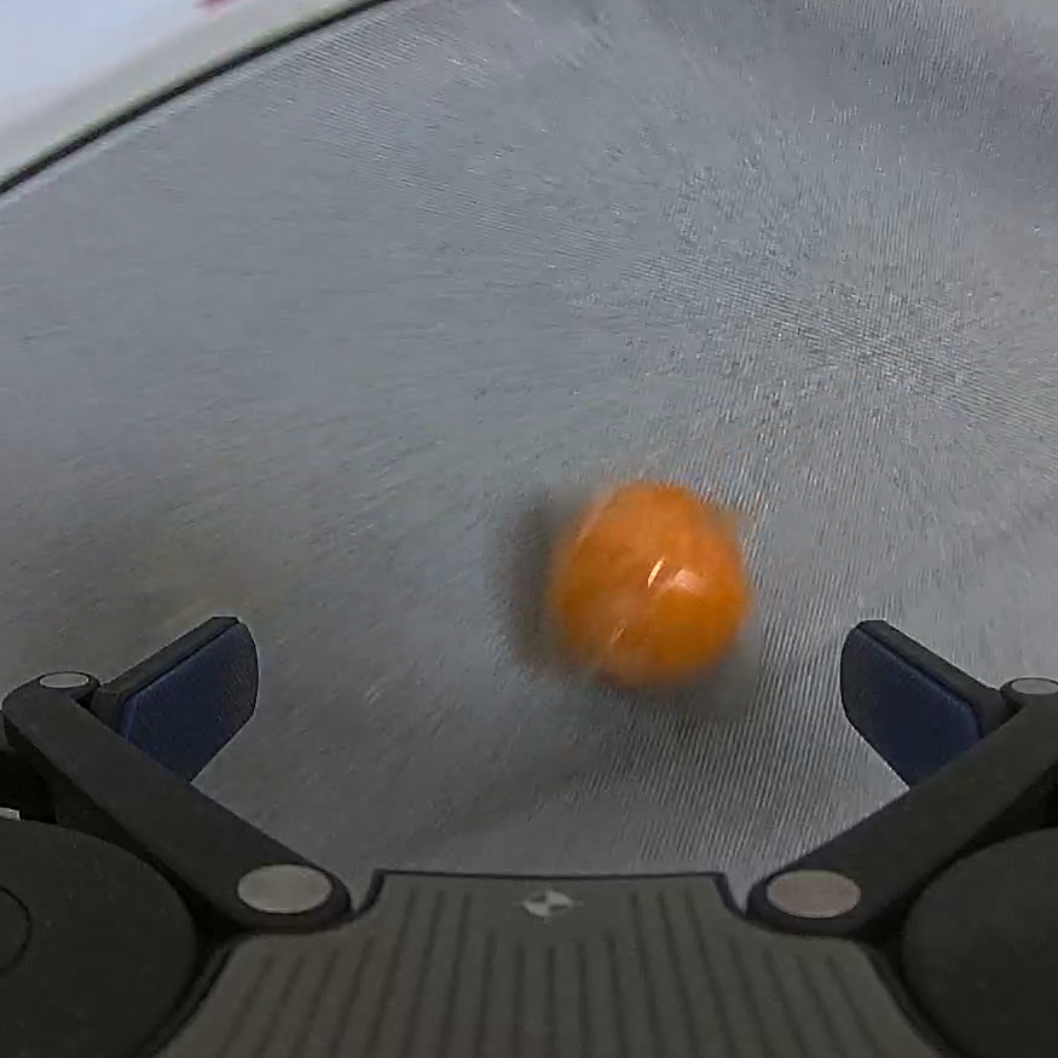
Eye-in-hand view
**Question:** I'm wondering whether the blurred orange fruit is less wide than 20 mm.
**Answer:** no

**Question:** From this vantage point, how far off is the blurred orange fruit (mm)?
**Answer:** 147

